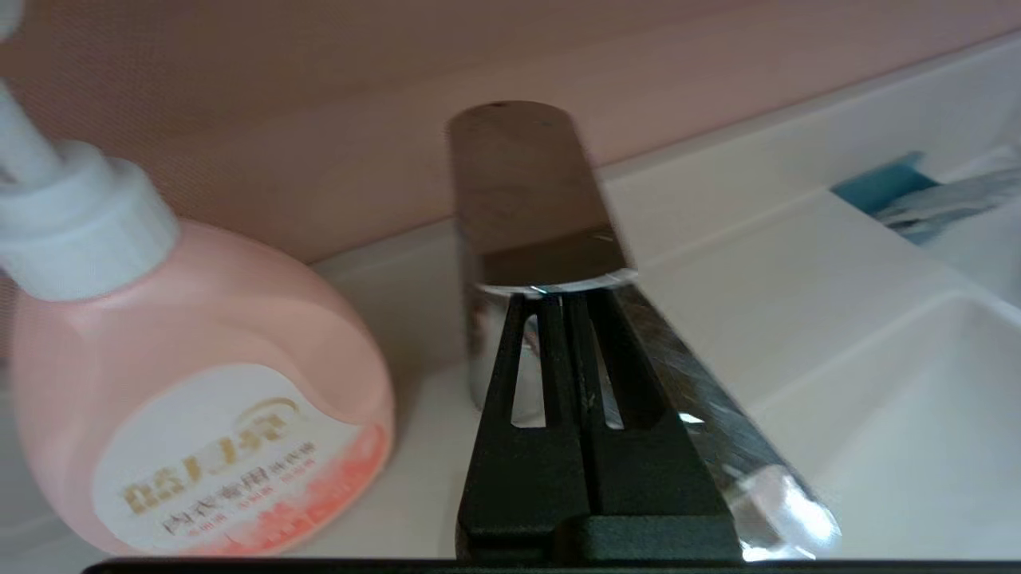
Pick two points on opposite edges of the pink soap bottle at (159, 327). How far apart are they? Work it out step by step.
True size ≈ 9.3 cm
Endpoints: (51, 504), (219, 229)
Apparent size = √((219 - 51)² + (504 - 229)²) = 322 px
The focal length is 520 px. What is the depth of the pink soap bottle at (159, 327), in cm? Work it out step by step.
Depth = focal length × true size / apparent size = 520 × 9.3 / 322 = 15.0 cm
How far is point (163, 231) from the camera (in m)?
0.134
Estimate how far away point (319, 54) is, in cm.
18.4
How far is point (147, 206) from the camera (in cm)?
13.0
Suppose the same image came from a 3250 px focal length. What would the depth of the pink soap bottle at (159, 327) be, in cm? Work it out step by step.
Depth = focal length × true size / apparent size = 3250 × 9.3 / 322 = 93.9 cm
